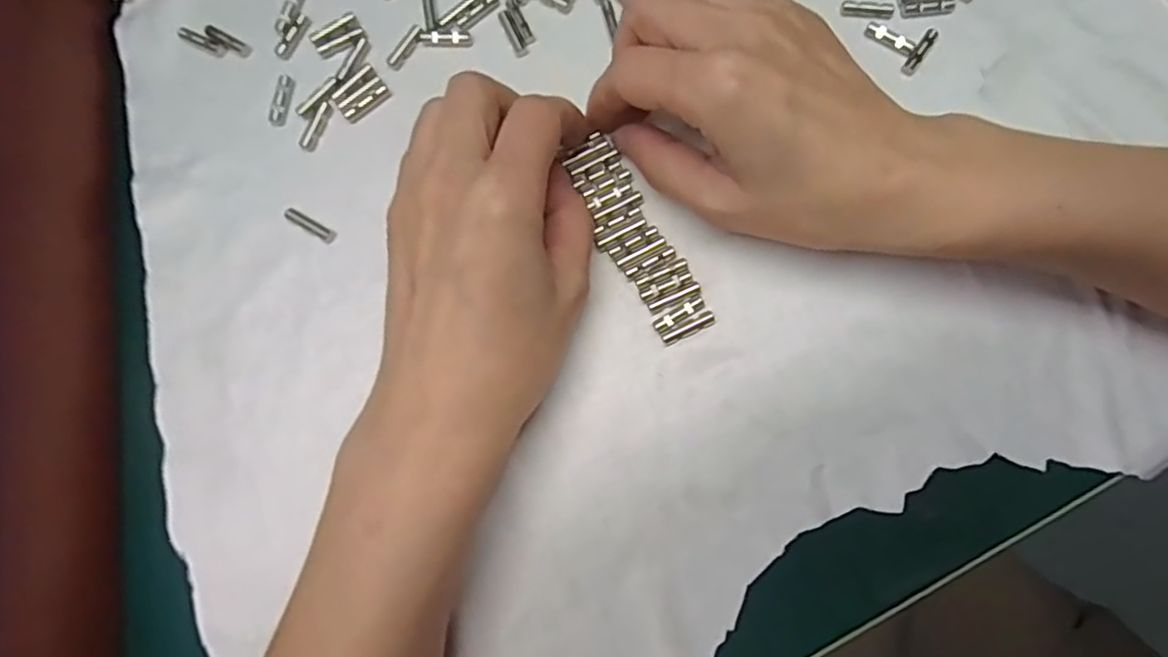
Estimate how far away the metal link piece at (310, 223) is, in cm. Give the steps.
Edges: (284, 210), (334, 239)
Actual size ≈ 2.2 cm
Size in the image = √((334 − 284)² + (239 − 210)²) = 58 px
Focal length ≈ 640 px
Depth = focal length × actual size ÷ size in the image = 640 × 2.2 ÷ 58 = 24.3 cm
